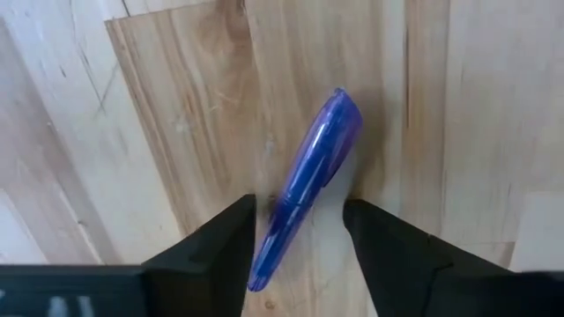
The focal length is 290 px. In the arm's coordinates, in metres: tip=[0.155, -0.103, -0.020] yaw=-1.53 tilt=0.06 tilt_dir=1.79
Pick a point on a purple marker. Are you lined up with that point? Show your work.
Purple marker: at (303, 190)
Going straight down, the gripper lands at: (310, 210)
Offset right in the picture ≈ -0.003 m
Offset up in the picture ≈ 0.017 m
Picture right, in the arm's axes = (cos(yaw), sin(yaw)) = (cos(-1.53), sin(-1.53)) = (0.041, -0.999)
Picture up, in the arm's axes = (-sin(yaw), cos(yaw)) = (0.999, 0.041)
Move = offset right × picture right + offset up × picture up = -0.003 × (0.041, -0.999) + 0.017 × (0.999, 0.041) = (0.017, 0.004) m
New position = tip + move = (0.155, -0.103) + (0.017, 0.004) = (0.172, -0.099) m
Distance to move = √(0.017² + 0.004²) = 0.017 m
Lined up (within 0.02 m)? 0.017 < 0.02, so yes
